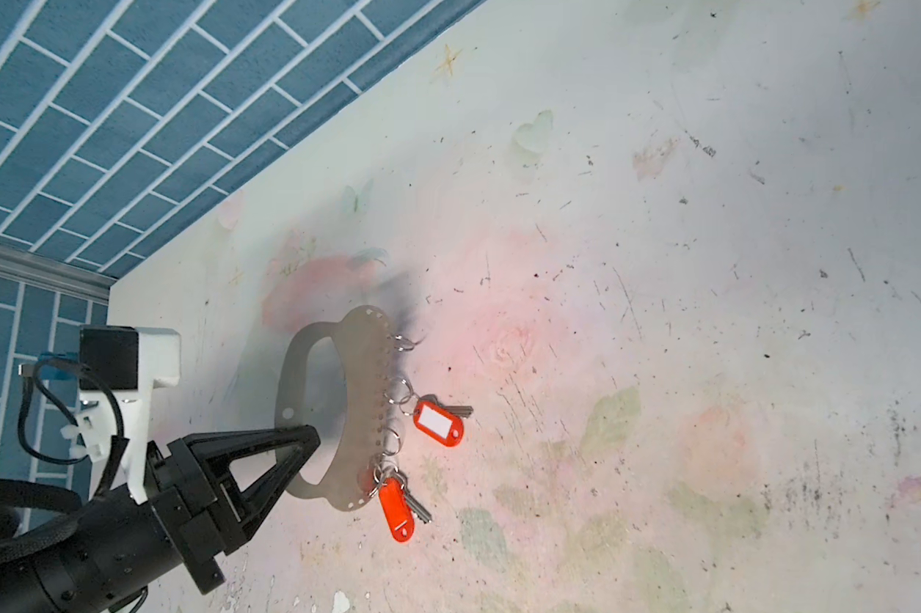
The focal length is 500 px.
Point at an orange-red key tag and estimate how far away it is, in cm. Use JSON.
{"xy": [431, 417], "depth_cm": 38.0}
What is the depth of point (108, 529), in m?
0.262
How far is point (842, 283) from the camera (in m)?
0.264
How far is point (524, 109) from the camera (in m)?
0.400
